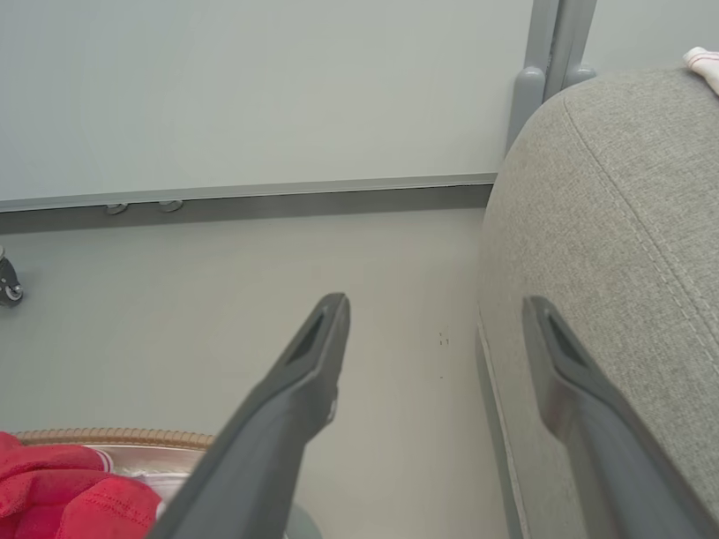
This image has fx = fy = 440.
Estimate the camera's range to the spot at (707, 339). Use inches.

6

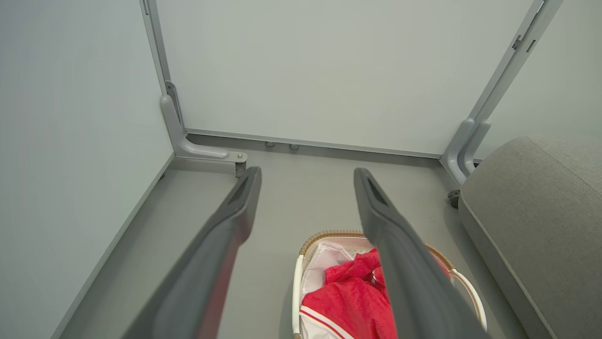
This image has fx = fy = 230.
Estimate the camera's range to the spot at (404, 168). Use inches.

35

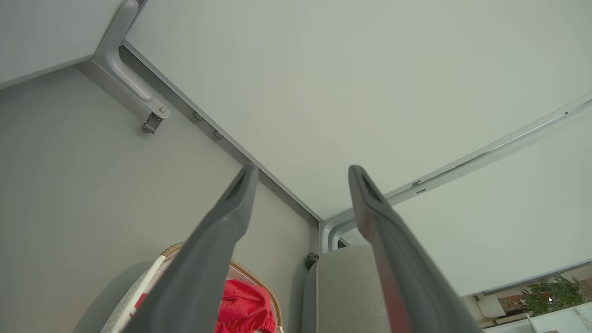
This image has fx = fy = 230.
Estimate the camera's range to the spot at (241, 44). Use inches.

23

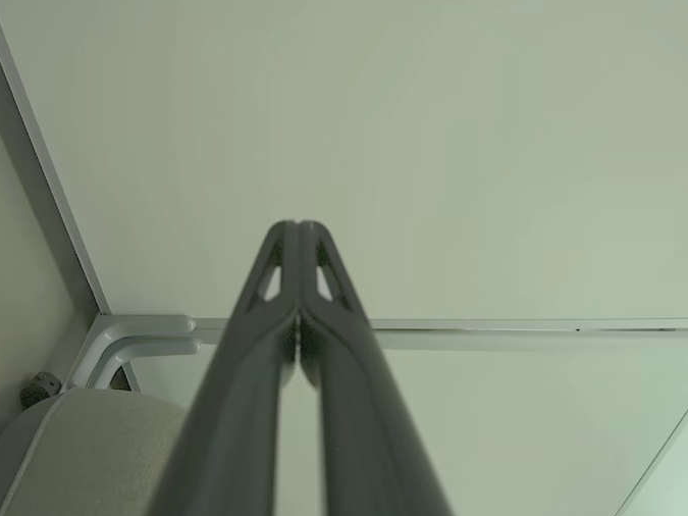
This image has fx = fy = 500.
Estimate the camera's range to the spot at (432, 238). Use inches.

32

